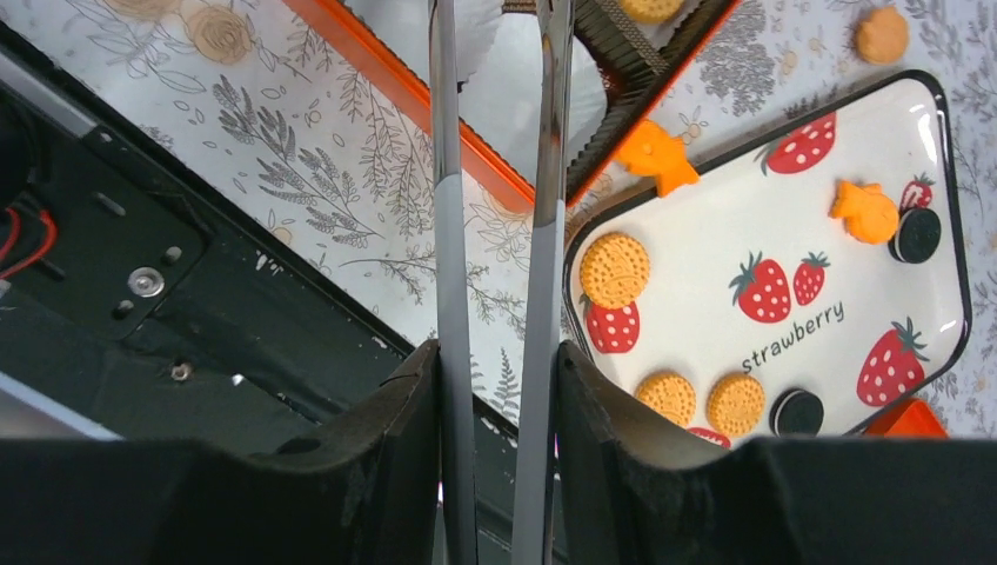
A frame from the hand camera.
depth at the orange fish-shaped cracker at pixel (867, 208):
38.3 centimetres
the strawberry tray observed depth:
39.6 centimetres
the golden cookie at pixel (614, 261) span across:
4.8 centimetres
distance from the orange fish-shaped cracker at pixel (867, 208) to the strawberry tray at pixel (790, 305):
9.1 centimetres
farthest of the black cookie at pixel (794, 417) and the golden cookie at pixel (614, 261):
the black cookie
